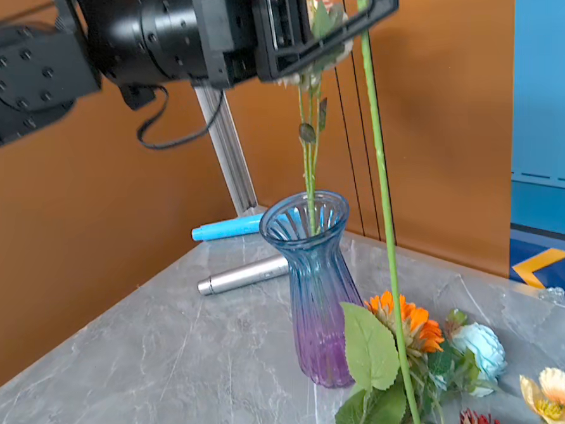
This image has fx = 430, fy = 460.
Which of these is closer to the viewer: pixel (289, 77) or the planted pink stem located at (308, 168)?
pixel (289, 77)

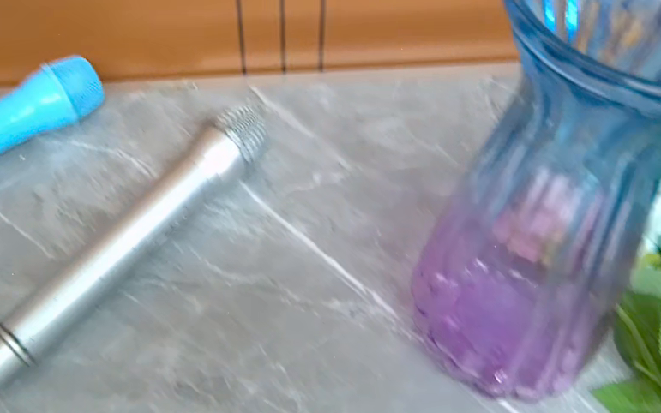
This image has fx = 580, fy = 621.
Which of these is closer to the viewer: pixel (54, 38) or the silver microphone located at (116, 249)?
silver microphone located at (116, 249)

